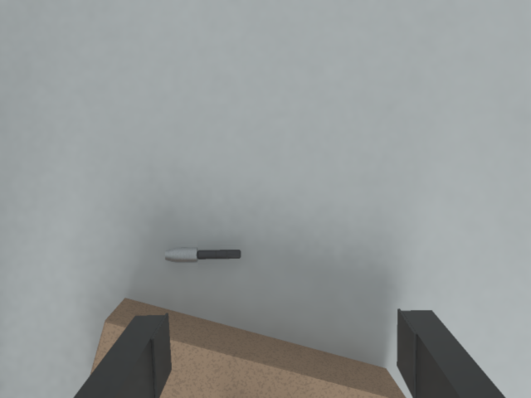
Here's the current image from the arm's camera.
the plug at (195, 254) ahead of fingertips along the gripper's axis: 15.0 centimetres
point (436, 225) offset from gripper (L/R): 11.0 centimetres to the right
end effector lateral offset to point (479, 259): 14.2 centimetres to the right
